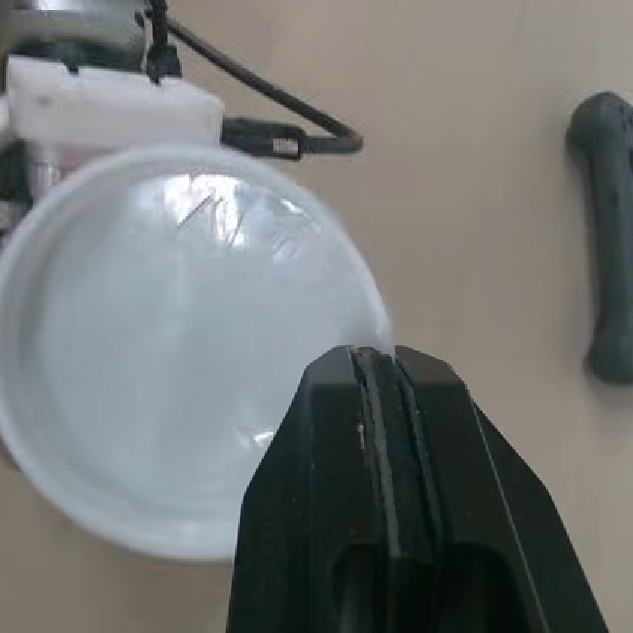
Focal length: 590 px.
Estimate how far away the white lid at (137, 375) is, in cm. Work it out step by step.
True size ≈ 6.7 cm
Endpoints: (45, 495), (287, 180)
Apparent size = √((287 - 45)² + (495 - 180)²) = 397 px
Distance from the camera = focal length × true size / apparent size = 590 × 6.7 / 397 = 10.0 cm
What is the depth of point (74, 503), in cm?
9.6
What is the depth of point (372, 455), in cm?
6.5
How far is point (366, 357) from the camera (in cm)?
8.5
